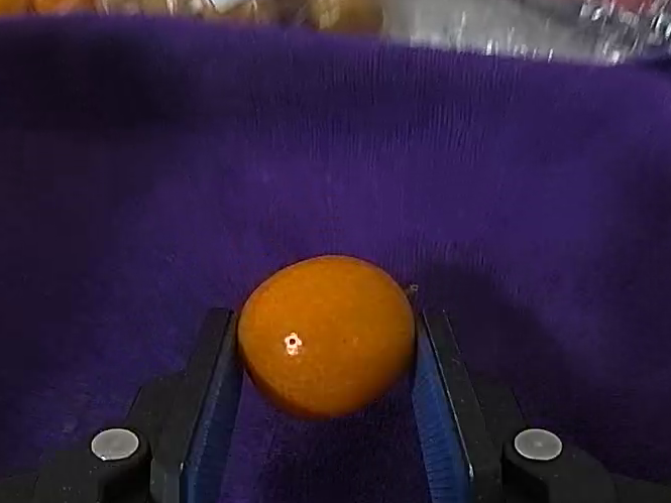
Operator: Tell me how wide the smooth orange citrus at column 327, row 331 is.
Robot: About 31 millimetres, judging by the image.
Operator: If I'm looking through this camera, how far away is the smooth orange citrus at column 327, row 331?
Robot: 103 millimetres, roughly.
